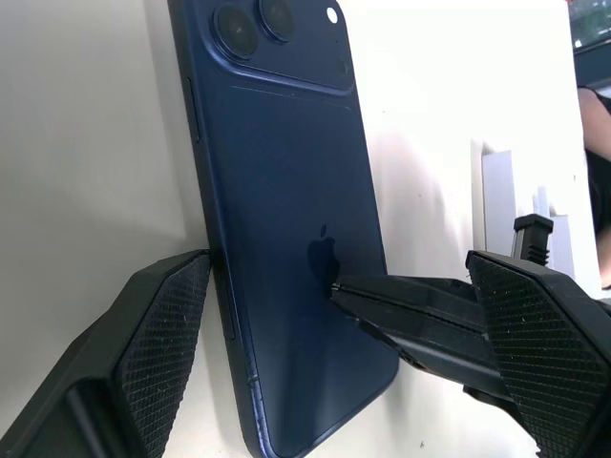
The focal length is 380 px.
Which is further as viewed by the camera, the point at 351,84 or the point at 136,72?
the point at 351,84

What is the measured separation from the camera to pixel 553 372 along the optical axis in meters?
0.07

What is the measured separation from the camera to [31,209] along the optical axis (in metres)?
0.08

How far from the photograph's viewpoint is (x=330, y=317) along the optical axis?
0.12 m

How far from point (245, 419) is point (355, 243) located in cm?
6.4

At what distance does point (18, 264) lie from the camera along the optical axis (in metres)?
0.07

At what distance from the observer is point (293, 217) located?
11.0cm

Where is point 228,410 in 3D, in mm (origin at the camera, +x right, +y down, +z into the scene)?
(-21, 50, 103)

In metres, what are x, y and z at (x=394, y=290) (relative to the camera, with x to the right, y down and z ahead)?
(0.028, 0.019, 0.118)

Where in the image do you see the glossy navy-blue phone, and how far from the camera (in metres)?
(287, 239), 0.107 metres

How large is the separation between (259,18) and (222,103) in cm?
3.2

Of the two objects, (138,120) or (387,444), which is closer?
(138,120)

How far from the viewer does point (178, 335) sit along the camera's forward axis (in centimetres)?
7.7

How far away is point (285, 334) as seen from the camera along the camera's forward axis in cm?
10.2

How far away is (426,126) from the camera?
0.689 ft

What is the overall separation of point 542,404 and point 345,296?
57mm

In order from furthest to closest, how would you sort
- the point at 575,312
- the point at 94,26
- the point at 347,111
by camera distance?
1. the point at 347,111
2. the point at 94,26
3. the point at 575,312

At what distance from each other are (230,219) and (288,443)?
63 mm
